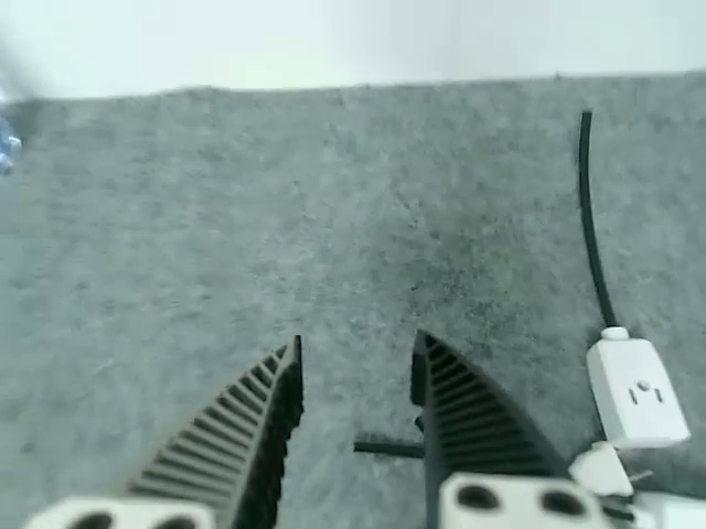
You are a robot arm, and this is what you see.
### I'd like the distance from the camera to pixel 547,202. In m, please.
About 0.299 m from the camera.

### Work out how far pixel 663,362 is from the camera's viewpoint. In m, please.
Pixel 663,362 sits about 0.268 m away.

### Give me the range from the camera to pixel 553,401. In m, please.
I'd say 0.260 m.

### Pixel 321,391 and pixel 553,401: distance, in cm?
Around 12.1 cm.

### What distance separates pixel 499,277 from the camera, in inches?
11.1 in from the camera.

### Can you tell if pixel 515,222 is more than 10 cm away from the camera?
yep

